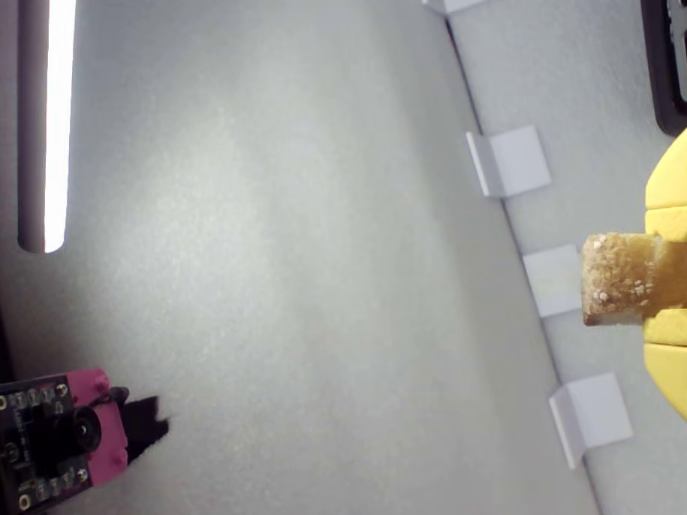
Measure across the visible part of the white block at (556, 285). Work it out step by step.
True size ≈ 7.5 cm
Endpoints: (548, 250), (563, 311)
Apparent size = √((563 - 548)² + (311 - 250)²) = 63 px
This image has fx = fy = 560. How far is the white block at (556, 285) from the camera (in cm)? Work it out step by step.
Depth = focal length × true size / apparent size = 560 × 7.5 / 63 = 66.7 cm
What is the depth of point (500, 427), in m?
0.573
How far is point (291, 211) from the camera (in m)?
0.471
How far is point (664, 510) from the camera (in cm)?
65.8
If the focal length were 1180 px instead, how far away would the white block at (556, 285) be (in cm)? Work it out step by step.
Depth = focal length × true size / apparent size = 1180 × 7.5 / 63 = 140.5 cm
